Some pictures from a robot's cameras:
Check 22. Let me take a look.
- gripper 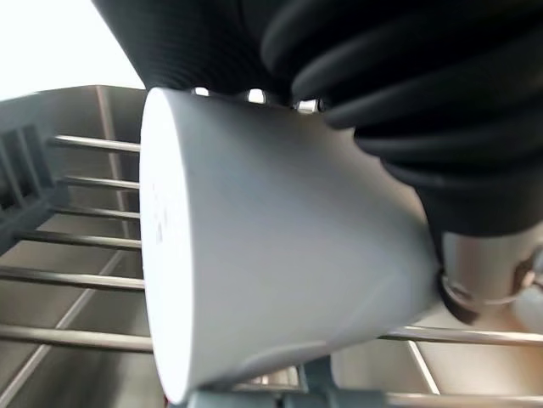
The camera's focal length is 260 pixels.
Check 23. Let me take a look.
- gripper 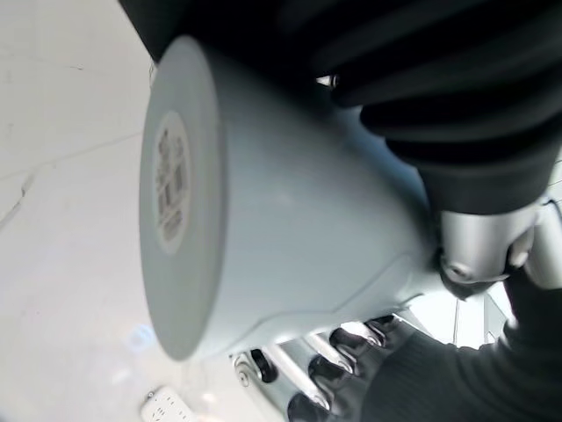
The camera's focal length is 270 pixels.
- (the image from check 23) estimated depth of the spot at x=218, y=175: 0.05 meters.
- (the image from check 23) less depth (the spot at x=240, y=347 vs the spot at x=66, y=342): The spot at x=240, y=347.
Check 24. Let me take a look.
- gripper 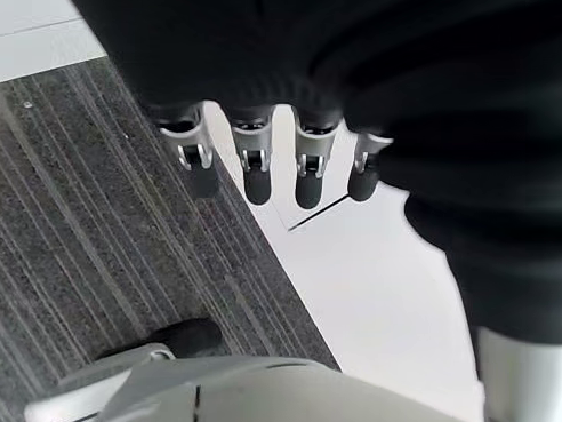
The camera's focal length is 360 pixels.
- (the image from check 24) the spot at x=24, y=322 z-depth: 0.54 meters.
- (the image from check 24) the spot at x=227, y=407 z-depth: 0.08 meters.
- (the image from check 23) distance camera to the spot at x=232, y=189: 0.05 meters.
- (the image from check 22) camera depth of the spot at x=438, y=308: 0.09 meters.
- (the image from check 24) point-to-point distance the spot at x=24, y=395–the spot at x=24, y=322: 0.10 meters.
